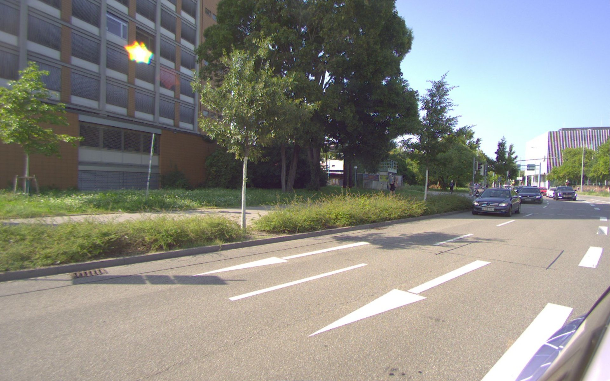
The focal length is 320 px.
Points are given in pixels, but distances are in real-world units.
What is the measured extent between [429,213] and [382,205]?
3.46 m

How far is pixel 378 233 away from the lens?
9.94 m

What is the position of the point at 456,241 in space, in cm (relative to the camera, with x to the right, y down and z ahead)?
(417, 142, 848)

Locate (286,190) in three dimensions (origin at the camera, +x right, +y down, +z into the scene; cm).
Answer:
(-103, 23, 2216)

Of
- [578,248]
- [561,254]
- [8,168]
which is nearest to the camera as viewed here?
[561,254]

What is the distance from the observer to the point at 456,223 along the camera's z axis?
12.3m

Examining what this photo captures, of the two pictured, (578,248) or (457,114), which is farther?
(457,114)

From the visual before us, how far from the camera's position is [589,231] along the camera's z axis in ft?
34.1

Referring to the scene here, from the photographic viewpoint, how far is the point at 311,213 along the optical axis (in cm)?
1002

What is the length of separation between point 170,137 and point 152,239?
19723 millimetres

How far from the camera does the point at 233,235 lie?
8.05 metres

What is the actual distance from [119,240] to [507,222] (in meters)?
13.8

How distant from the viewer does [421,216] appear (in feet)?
47.1

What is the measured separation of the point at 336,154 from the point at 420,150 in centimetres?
1538

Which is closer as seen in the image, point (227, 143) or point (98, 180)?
point (227, 143)

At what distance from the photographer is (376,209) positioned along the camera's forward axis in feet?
41.1

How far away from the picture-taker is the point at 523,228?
10982 millimetres

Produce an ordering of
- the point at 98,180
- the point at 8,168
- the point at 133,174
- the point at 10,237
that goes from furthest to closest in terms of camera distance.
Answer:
the point at 133,174, the point at 98,180, the point at 8,168, the point at 10,237

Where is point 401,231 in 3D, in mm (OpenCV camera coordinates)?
(3252, 1398, 10233)

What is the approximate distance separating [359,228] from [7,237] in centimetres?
905

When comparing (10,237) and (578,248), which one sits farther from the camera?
(578,248)

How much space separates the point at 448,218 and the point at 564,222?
4.50 metres

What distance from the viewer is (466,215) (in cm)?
1576
